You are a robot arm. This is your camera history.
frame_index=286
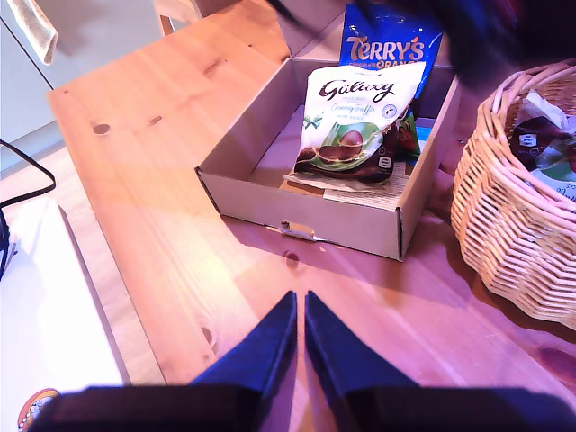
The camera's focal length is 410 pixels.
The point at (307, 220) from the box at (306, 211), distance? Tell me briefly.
Best guess: 0.015m.
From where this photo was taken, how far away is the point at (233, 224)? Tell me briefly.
Roughly 0.424m.
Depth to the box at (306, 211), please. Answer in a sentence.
The camera is 0.342m from the box at (306, 211).
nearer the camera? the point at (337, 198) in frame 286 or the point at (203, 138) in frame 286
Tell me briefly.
Should be the point at (337, 198) in frame 286.
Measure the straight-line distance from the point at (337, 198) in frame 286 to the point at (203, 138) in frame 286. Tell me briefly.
Estimated: 0.226m.
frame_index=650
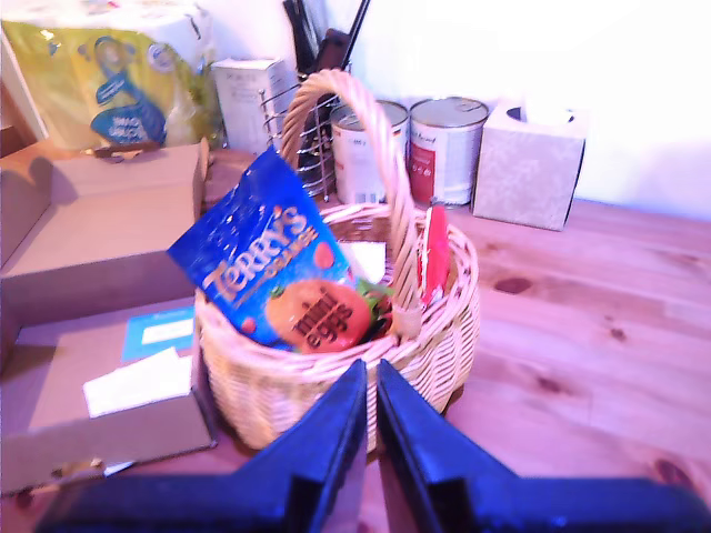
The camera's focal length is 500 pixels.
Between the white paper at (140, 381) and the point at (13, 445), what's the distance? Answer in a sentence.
I'd say 0.121m.
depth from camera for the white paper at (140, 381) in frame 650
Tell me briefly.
Depth: 0.455m.
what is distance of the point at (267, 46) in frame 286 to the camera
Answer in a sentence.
The depth is 0.667m.
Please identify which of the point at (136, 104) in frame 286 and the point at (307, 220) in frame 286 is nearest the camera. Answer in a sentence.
The point at (307, 220) in frame 286 is nearer the lens.
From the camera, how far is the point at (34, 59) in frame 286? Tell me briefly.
Depth: 1.541m.
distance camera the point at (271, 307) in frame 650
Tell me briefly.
About 0.342m.
